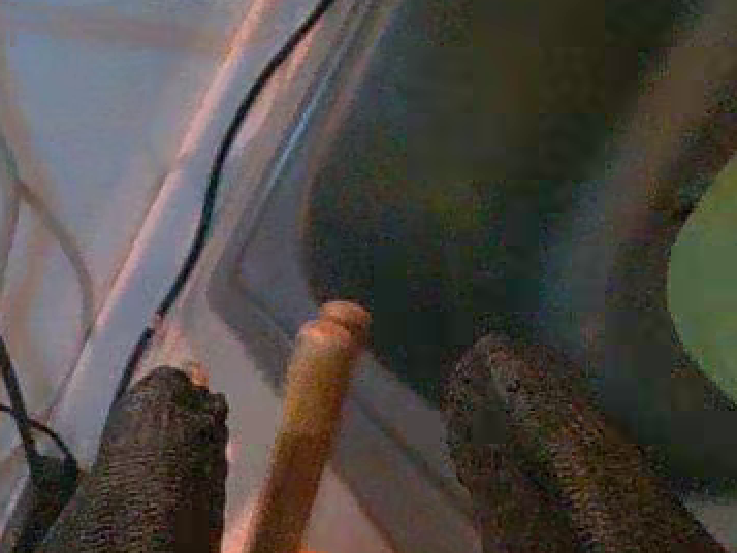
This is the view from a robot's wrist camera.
Question: 1 metre — is pixel column 393, row 118 closer than that to the camera?
a) No b) Yes
Answer: b

Question: 0.2 metres — is the matt wooden stick at column 279, row 531 closer than that to the camera?
a) Yes b) No
Answer: a

Question: 0.2 metres — is pixel column 275, row 246 closer than that to the camera?
a) No b) Yes
Answer: a

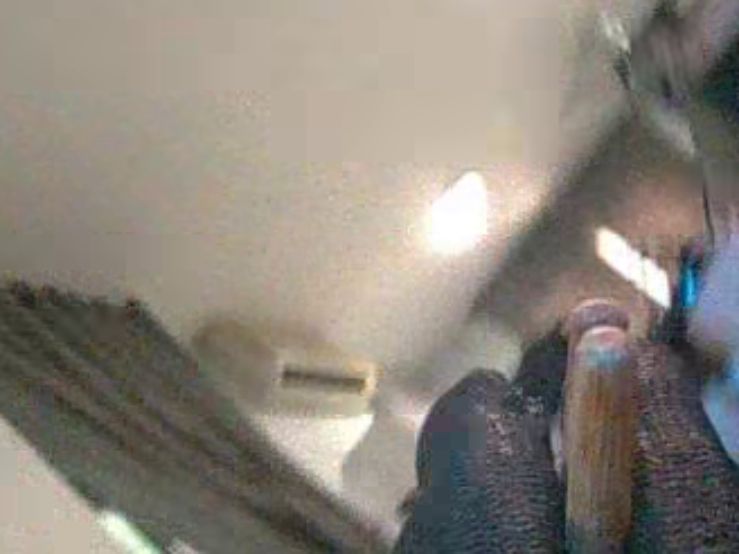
Question: 0.13 metres — is the thin wooden stick at column 602, row 480 closer than that to the camera?
a) No b) Yes
Answer: b

Question: 0.15 metres — is pixel column 670, row 431 closer than that to the camera?
a) No b) Yes
Answer: b

Question: 0.042 metres — is pixel column 472, row 431 closer than that to the camera?
a) No b) Yes
Answer: a

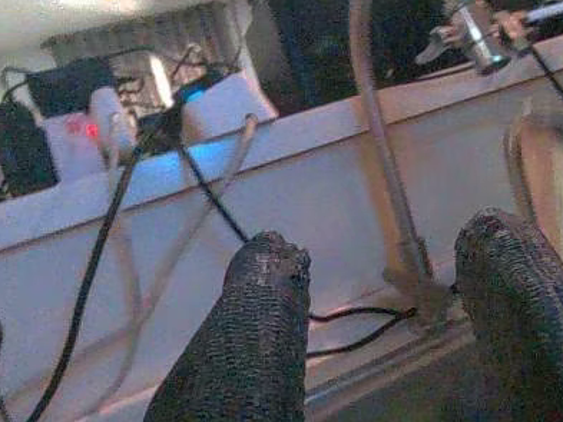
Question: 0.2 metres — is pixel column 249, row 110 closer than that to the camera?
a) No b) Yes
Answer: a

Question: 0.4 metres — is pixel column 380, row 225 closer than that to the camera?
a) Yes b) No
Answer: b

Question: 0.2 metres — is pixel column 516, row 57 closer than that to the camera?
a) Yes b) No
Answer: b

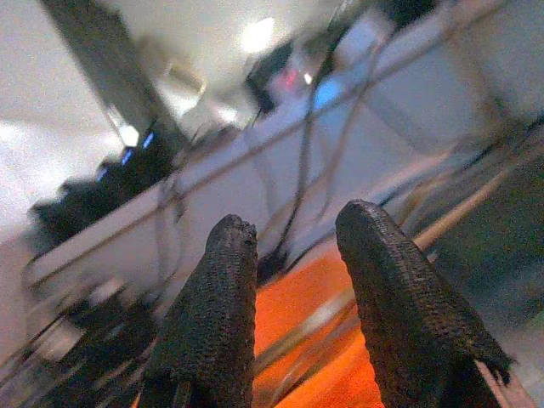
Question: 0.3 metres — is pixel column 360, row 190 closer than that to the camera?
a) Yes b) No
Answer: b

Question: 1.9 metres — is pixel column 6, row 133 closer than that to the camera?
a) No b) Yes
Answer: b

Question: 0.3 metres — is pixel column 107, row 309 closer than that to the camera?
a) No b) Yes
Answer: a

